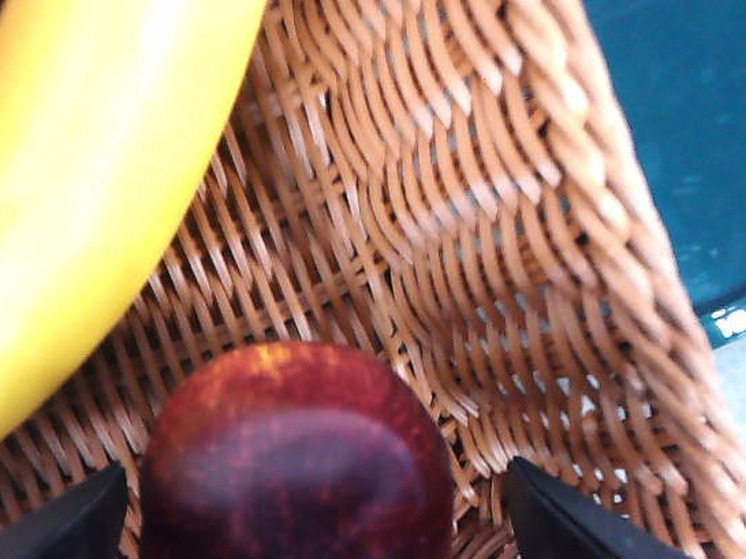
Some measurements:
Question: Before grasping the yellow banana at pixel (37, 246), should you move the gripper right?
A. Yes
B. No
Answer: B

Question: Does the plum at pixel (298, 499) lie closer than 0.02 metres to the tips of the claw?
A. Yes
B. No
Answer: B

